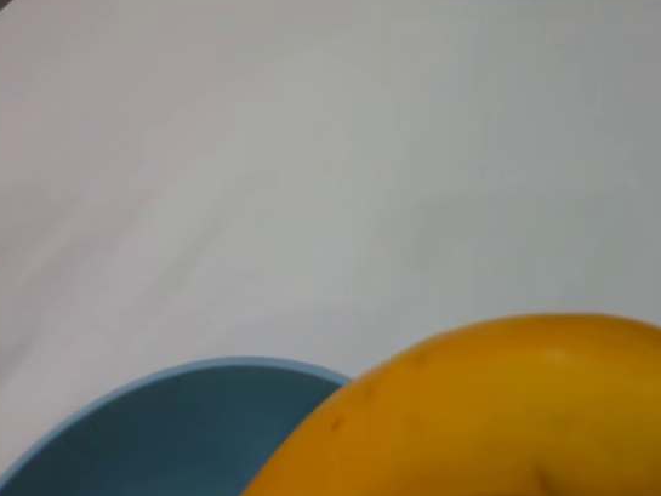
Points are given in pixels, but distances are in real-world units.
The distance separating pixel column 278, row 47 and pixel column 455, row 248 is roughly 237 millimetres.
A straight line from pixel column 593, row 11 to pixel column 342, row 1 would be 175 millimetres long.
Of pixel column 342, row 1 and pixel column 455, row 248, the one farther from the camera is pixel column 342, row 1.
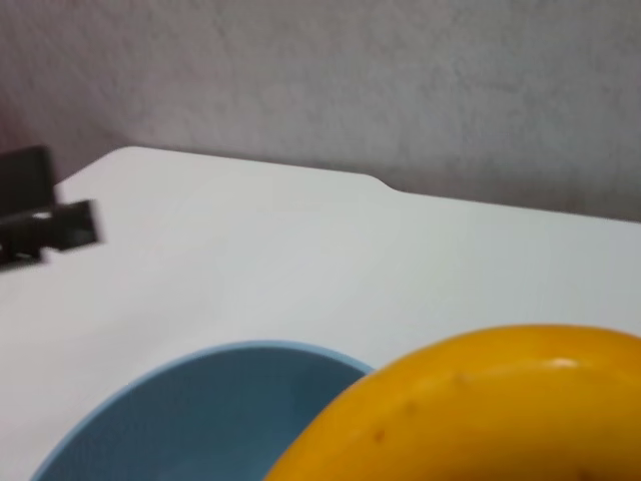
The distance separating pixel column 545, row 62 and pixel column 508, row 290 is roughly 181 millimetres.
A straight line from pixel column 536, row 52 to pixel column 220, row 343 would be 327 millimetres long.
